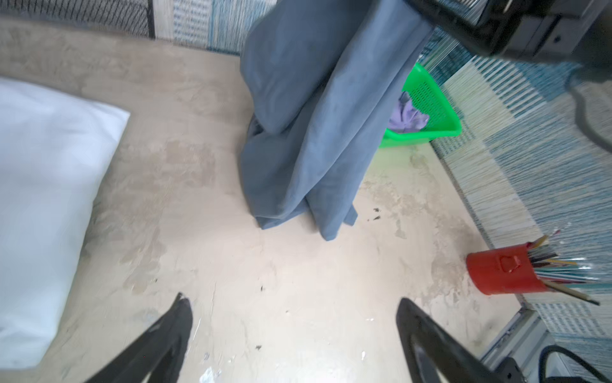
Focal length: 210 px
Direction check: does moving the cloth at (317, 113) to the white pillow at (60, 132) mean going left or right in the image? left
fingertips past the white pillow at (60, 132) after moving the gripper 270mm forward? Yes.
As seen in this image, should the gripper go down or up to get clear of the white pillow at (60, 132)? down
